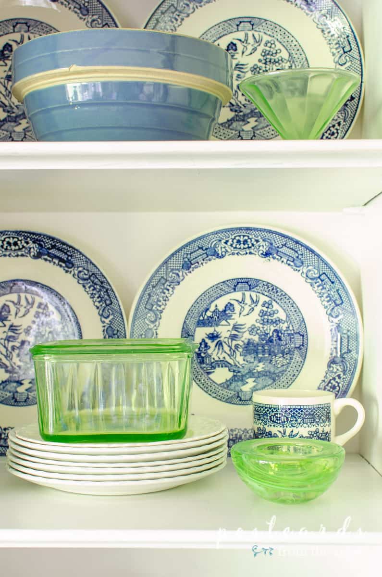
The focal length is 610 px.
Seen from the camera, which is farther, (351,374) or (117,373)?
(351,374)

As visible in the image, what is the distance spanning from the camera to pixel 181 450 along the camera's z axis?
2.49ft

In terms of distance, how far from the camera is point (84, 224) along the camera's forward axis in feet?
3.32

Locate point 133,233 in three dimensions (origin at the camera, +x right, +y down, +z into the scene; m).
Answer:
(-0.09, -0.09, 1.01)

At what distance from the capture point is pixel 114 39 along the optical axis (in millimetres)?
734

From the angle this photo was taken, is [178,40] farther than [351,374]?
No

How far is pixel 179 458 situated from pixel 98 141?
41 centimetres

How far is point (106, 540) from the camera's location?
674mm

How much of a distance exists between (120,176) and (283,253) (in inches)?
12.7

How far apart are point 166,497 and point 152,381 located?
15 cm

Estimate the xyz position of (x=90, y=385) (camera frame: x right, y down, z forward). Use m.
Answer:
(-0.13, 0.12, 0.78)

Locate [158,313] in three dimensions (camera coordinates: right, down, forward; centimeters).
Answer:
(-5, 4, 97)

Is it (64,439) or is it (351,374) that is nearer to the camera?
(64,439)

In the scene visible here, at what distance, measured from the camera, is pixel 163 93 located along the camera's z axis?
0.75 m

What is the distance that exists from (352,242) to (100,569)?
66 cm

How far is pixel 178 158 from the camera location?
2.38ft

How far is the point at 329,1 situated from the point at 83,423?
0.76 metres

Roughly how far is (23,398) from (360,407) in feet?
1.70

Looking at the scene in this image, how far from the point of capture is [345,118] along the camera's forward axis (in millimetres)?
977

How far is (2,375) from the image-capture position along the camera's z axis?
975 millimetres

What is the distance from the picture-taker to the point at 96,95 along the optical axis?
0.75 meters
